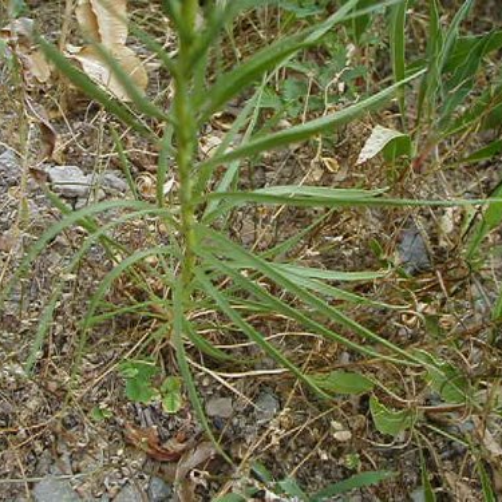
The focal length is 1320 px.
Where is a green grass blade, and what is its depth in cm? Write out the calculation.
Position in the image: (307, 129)
Opposite edges: (200, 166), (419, 72)
Apparent size = sqrt((419 - 200)**2 + (166 - 72)**2) = 238 px
True size ~ 8.7 cm
Distance = focal length * true size / apparent size = 1320 * 8.7 / 238 = 48.3 cm
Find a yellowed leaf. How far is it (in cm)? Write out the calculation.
Position in the image: (105, 72)
Opposite edges: (68, 52), (146, 80)
Apparent size = sqrt((146 - 68)**2 + (80 - 52)**2) = 83 px
True size ~ 4.2 cm
Distance = focal length * true size / apparent size = 1320 * 4.2 / 83 = 66.8 cm
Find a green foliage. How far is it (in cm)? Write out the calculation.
Position in the image: (390, 418)
Opposite edges: (371, 410), (411, 426)
Apparent size = sqrt((411 - 371)**2 + (426 - 410)**2) = 43 px
True size ~ 1.9 cm
Distance = focal length * true size / apparent size = 1320 * 1.9 / 43 = 58.3 cm
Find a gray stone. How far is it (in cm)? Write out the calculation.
Position in the image: (414, 252)
Opposite edges: (408, 228), (416, 272)
Apparent size = sqrt((416 - 408)**2 + (272 - 228)**2) = 45 px
True size ~ 2.3 cm
Distance = focal length * true size / apparent size = 1320 * 2.3 / 45 = 67.5 cm
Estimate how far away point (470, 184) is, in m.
0.692
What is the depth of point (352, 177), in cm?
65.0
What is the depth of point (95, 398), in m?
0.592
